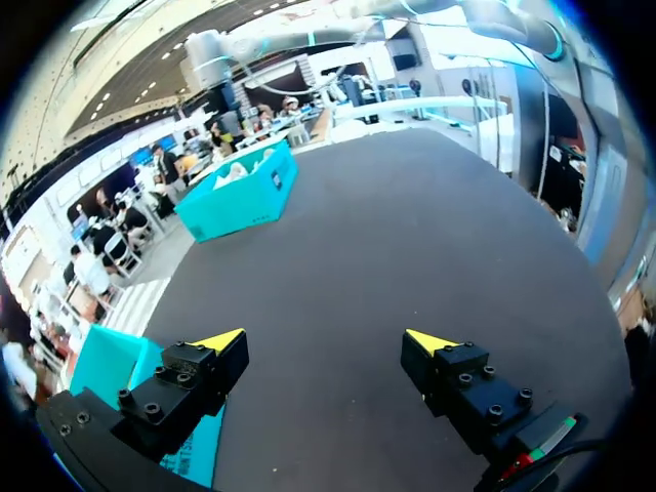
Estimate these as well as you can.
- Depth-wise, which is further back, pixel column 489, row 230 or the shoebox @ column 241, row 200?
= shoebox @ column 241, row 200
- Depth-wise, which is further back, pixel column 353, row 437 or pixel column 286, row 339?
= pixel column 286, row 339
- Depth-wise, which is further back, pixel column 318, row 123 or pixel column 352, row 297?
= pixel column 318, row 123
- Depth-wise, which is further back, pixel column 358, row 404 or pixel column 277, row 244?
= pixel column 277, row 244
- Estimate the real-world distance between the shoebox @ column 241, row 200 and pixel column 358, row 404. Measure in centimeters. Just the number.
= 49.3
